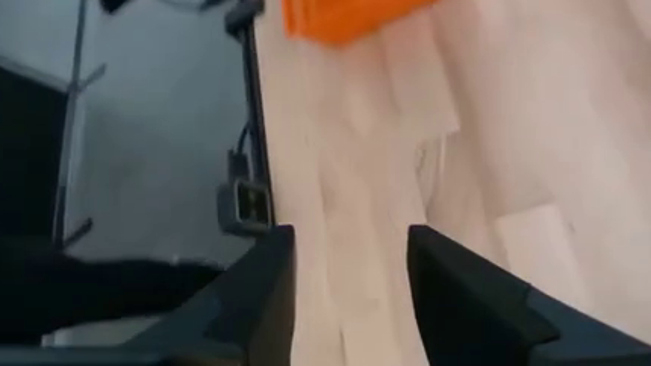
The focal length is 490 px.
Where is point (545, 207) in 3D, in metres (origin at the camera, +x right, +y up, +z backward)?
(0.155, -0.017, -0.351)

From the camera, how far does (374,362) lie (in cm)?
39.3

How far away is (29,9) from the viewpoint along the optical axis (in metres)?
3.016

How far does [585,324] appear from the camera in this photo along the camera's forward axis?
6.5 cm

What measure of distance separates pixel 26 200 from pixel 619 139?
2.228 meters

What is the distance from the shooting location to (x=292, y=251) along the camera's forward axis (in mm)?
97

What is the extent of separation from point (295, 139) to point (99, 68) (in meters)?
2.190

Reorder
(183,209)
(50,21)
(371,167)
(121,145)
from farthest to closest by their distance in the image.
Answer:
(50,21) → (121,145) → (183,209) → (371,167)

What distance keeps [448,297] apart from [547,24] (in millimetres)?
361

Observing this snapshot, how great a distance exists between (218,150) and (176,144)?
0.795 feet

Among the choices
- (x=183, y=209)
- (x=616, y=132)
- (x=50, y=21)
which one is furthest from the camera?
(x=50, y=21)

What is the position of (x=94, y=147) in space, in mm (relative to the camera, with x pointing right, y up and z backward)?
(-1037, 159, -2168)

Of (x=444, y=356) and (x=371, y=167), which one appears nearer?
(x=444, y=356)

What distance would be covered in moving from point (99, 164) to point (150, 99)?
0.381 meters

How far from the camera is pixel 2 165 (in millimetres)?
1978

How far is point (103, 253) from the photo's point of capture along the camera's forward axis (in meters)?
1.932

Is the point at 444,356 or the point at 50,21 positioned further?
the point at 50,21

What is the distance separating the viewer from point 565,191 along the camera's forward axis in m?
0.346

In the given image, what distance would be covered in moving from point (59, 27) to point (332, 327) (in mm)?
2905

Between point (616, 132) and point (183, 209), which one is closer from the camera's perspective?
point (616, 132)

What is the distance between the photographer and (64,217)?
2.132m

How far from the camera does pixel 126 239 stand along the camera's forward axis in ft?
6.145

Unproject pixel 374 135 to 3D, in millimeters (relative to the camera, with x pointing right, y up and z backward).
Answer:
(44, 43, -443)
